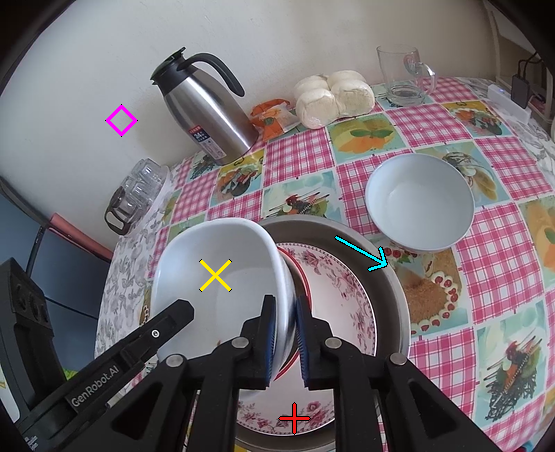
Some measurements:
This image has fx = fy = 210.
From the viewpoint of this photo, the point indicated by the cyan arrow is 15.4 cm away.
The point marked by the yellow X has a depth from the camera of 16.3 cm.
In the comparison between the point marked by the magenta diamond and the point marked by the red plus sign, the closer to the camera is the point marked by the red plus sign.
